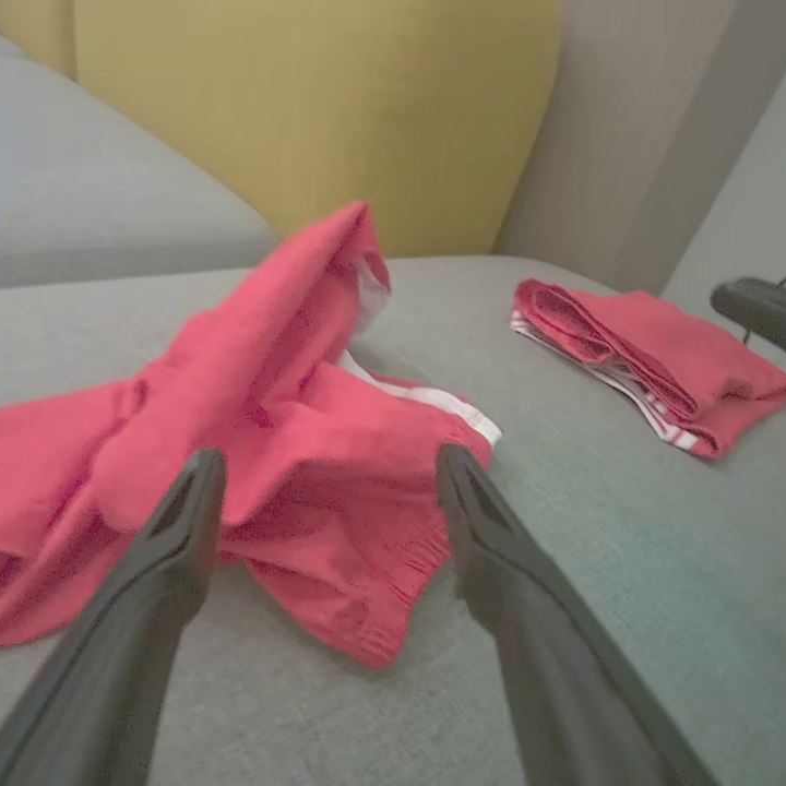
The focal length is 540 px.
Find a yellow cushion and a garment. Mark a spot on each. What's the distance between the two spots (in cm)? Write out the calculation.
Yellow cushion: at (338, 102), depth ≈ 59.0 cm
Garment: at (698, 380), depth ≈ 36.0 cm
Difference in the image plane ≈ 40.5 cm
Depth difference = 59.0 - 36.0 = 23.0 cm
Distance = √(difference in the image plane² + depth difference²) = √(40.5² + 23.0²) = 46.6 cm
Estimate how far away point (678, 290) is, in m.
0.823
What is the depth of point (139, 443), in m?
0.170
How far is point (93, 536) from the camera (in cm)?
17.6
